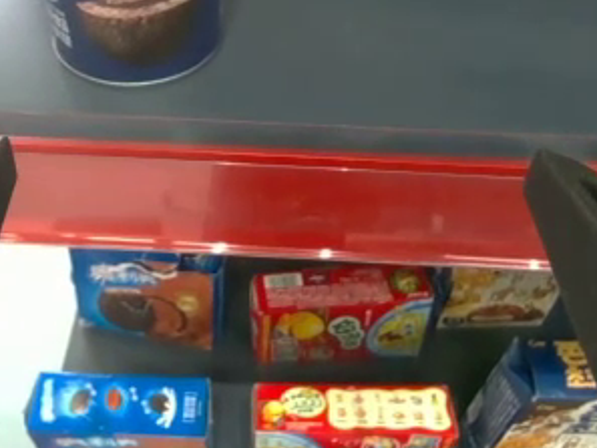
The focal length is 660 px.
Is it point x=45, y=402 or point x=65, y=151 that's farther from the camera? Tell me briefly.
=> Looks like point x=45, y=402.
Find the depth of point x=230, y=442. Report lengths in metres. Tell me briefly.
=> About 0.537 m.
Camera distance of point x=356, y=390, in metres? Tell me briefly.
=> Estimated at 0.507 m.
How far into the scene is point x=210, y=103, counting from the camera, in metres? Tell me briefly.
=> About 0.229 m from the camera.
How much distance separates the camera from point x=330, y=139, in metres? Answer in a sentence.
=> It's about 0.227 m away.
